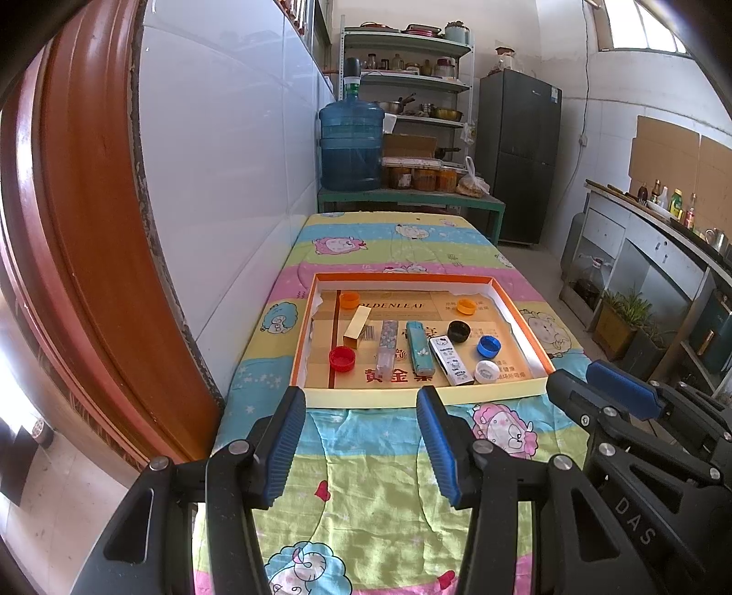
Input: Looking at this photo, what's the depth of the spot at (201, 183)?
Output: The spot at (201, 183) sits about 8.9 inches away.
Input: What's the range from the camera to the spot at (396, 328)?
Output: It's roughly 13.6 inches from the lens.
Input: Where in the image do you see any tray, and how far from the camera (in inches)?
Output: (396, 397), 10.4 inches
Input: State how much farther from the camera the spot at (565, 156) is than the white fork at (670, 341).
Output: I don't see the white fork anywhere in the frame.
